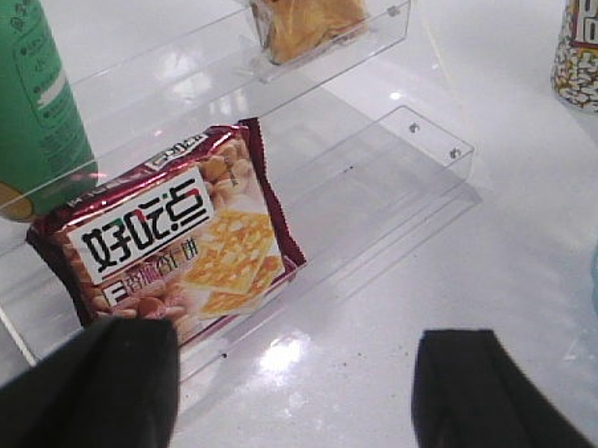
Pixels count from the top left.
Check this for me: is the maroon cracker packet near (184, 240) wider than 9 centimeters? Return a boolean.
true
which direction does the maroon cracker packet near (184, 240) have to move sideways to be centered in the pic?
right
